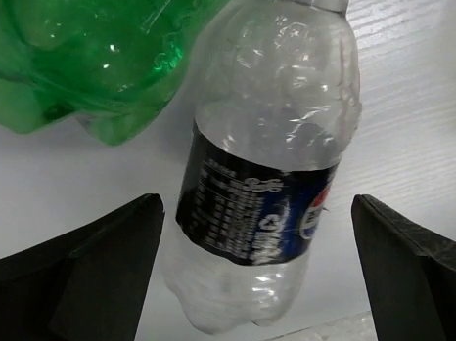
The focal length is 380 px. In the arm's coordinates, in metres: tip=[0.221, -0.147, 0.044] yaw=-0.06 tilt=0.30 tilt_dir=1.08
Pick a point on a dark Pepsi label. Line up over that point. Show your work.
Dark Pepsi label: at (251, 213)
Spot straight below the gripper: (255, 201)
Error right in the image ≈ -0.003 m
Error up in the image ≈ 0.014 m (measured in the arm's xy plane; from this camera angle, the point appears below the landing spot)
Image right, in the arm's axes = (cos(yaw), sin(yaw)) = (cos(-0.06), sin(-0.06)) = (0.998, -0.060)
Image up, in the arm's axes = (-sin(yaw), cos(yaw)) = (0.060, 0.998)
Move = error right * image right + error up * image up = -0.003 * (0.998, -0.060) + 0.014 * (0.060, 0.998) = (-0.002, 0.014) m
New position = tip + move = (0.221, -0.147) + (-0.002, 0.014) = (0.219, -0.133) m
Length of the move = sqrt((-0.002)^2 + 0.014^2) = 0.014 m
Lined up before moving (within 0.02 m)? 0.014 < 0.02, so yes
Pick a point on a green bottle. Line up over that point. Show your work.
Green bottle: at (82, 15)
Spot straight below the gripper: (255, 201)
Error right in the image ≈ -0.040 m
Error up in the image ≈ 0.077 m
Image right, in the arm's axes = (cos(yaw), sin(yaw)) = (cos(-0.06), sin(-0.06)) = (0.998, -0.060)
Image up, in the arm's axes = (-sin(yaw), cos(yaw)) = (0.060, 0.998)
Move = error right * image right + error up * image up = -0.040 * (0.998, -0.060) + 0.077 * (0.060, 0.998) = (-0.035, 0.079) m
New position = tip + move = (0.221, -0.147) + (-0.035, 0.079) = (0.186, -0.068) m
Length of the move = sqrt((-0.035)^2 + 0.079^2) = 0.086 m
Lined up before moving (within 0.02 m)? 0.086 >= 0.02, so no
